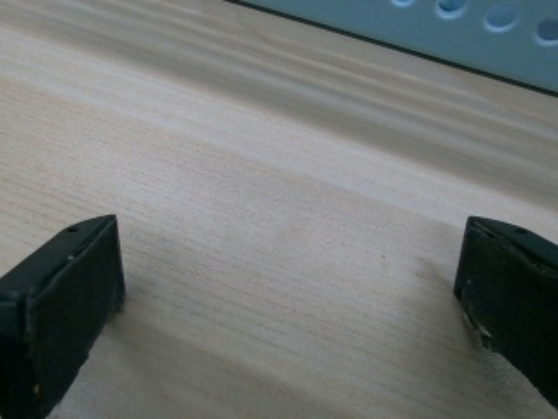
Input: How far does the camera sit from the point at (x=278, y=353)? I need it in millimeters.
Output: 93 mm
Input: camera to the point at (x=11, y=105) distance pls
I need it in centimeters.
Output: 12.4 cm
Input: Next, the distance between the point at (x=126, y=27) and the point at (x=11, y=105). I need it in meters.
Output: 0.052 m
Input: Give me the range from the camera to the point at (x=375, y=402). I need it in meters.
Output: 0.089 m
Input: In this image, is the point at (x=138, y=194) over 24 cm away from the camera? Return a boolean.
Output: false
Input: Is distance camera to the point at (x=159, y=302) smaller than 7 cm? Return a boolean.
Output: false
